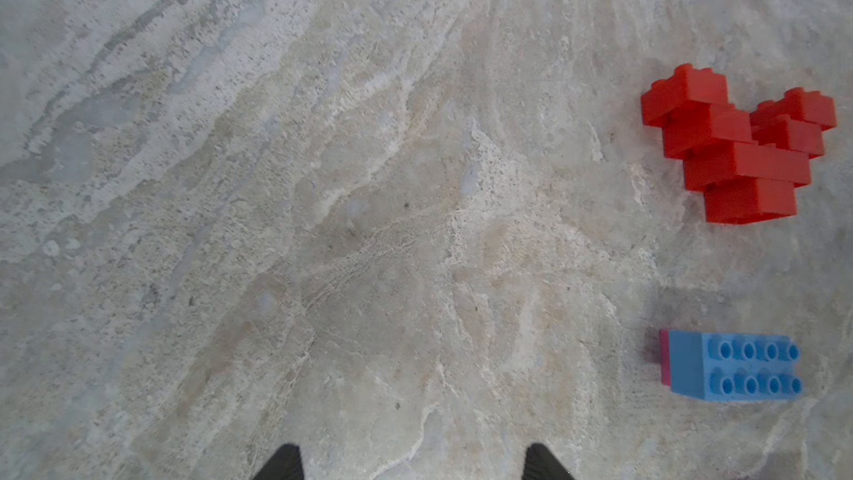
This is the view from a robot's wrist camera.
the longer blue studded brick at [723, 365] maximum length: 7 cm
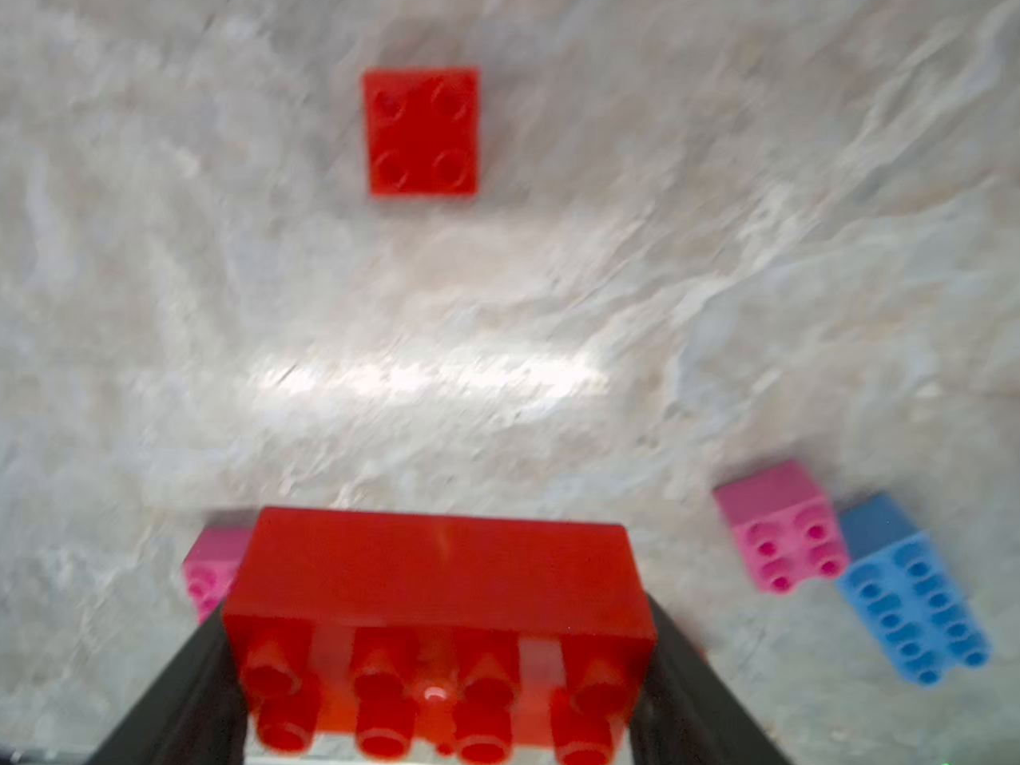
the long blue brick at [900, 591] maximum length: 7 cm
